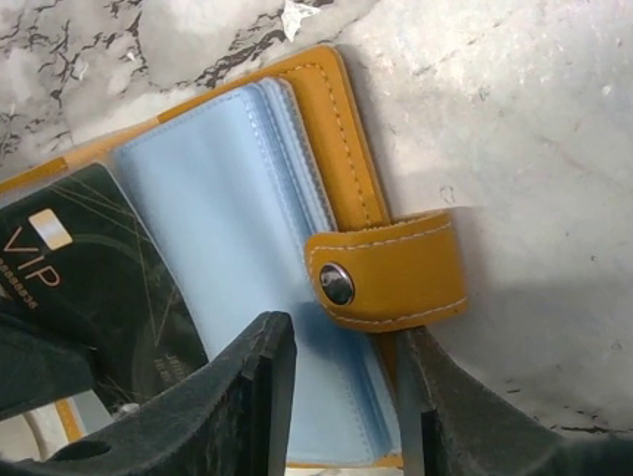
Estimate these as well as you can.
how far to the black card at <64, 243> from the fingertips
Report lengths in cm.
~8.9 centimeters
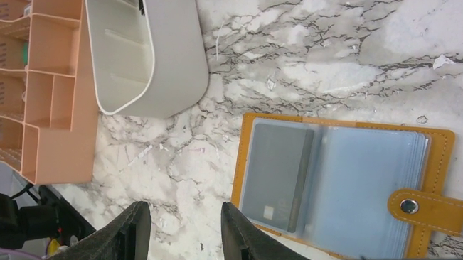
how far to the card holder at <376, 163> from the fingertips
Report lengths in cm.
~14.7 centimeters
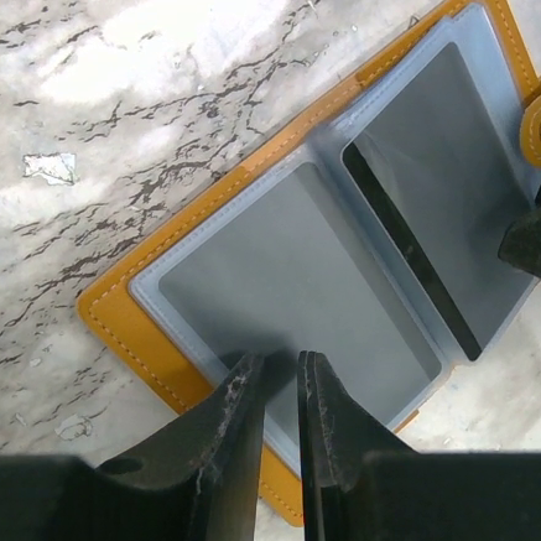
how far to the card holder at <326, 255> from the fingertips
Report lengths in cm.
~3.3 centimeters
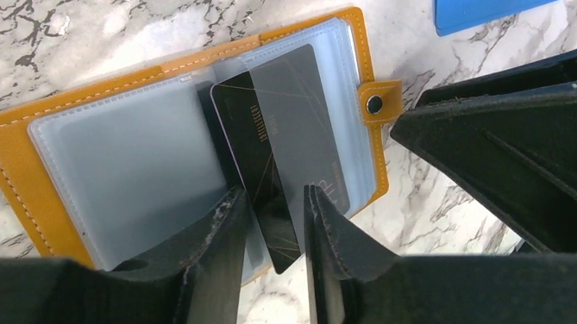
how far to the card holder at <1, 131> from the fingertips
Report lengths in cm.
~9.3 centimeters
